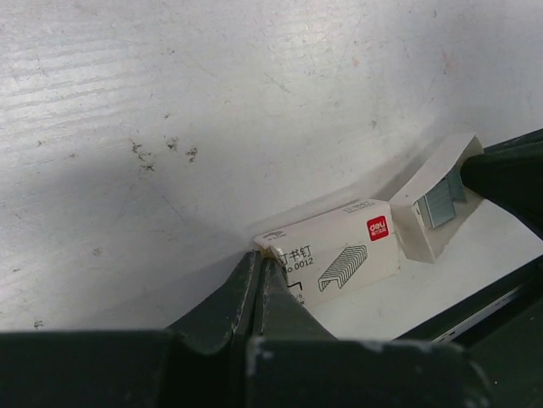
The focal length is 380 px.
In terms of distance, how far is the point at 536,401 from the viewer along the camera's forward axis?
251mm

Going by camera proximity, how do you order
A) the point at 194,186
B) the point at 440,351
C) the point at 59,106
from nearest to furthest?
the point at 440,351, the point at 59,106, the point at 194,186

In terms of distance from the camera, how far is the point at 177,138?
134 mm

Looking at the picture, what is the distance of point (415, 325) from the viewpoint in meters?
0.196

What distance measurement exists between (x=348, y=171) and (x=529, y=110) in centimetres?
12.7

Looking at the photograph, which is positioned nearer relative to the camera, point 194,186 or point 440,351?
point 440,351

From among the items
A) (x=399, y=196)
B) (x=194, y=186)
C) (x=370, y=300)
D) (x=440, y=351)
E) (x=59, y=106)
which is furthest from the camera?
(x=370, y=300)

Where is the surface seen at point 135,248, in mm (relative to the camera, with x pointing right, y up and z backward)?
(-47, -15, -132)

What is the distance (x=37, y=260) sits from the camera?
0.393 feet

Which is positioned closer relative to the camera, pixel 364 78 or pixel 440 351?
pixel 440 351

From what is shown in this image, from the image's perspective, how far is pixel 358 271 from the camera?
5.78 inches

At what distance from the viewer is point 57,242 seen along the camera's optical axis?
0.122 meters

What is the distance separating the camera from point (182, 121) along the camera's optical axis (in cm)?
13.4

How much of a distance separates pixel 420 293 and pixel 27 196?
6.94 inches

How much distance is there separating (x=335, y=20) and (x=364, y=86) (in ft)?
0.093

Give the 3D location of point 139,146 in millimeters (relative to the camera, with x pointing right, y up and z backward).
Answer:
(-44, 19, -129)

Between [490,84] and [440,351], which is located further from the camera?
[490,84]

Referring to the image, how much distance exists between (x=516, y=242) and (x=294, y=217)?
152mm

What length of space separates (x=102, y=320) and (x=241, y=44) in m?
0.109

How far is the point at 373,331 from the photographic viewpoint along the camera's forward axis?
0.602 ft

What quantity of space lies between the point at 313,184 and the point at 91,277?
90mm

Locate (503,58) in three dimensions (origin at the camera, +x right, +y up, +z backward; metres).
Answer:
(0.121, 0.076, -0.199)

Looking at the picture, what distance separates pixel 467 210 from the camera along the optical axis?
16.9 cm
